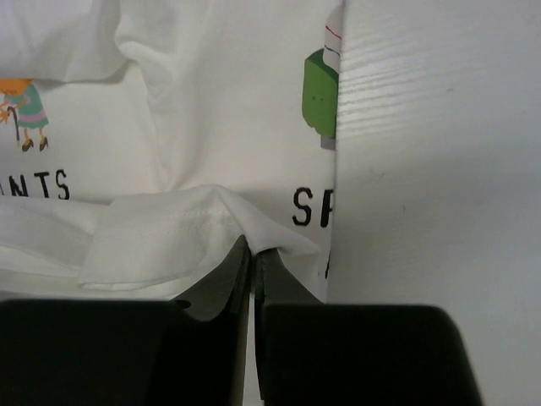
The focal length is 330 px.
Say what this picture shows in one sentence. A black gripper is at a raised fold of white printed cloth lying on a pale surface.
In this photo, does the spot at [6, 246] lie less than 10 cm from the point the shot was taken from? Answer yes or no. No
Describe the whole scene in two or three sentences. A white cloth with dark lettering and colourful printed drawings lies rumpled on a smooth, pale surface. Two black gripper jaws reach in from the bottom and meet at a raised fold of the cloth. The right side of the surface is bare.
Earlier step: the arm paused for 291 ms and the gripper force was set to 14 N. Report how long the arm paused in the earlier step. The arm paused for 291 ms.
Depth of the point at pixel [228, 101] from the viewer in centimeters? Roughly 19.5 cm
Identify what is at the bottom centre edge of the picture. It is a pair of black gripper jaws.
